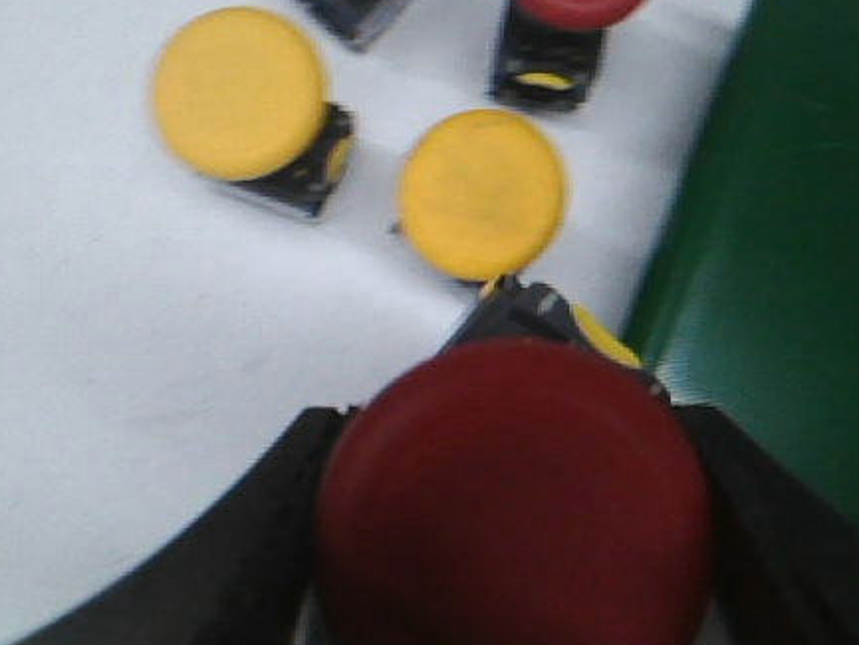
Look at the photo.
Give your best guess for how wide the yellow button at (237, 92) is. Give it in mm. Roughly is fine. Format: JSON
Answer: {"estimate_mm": 36}
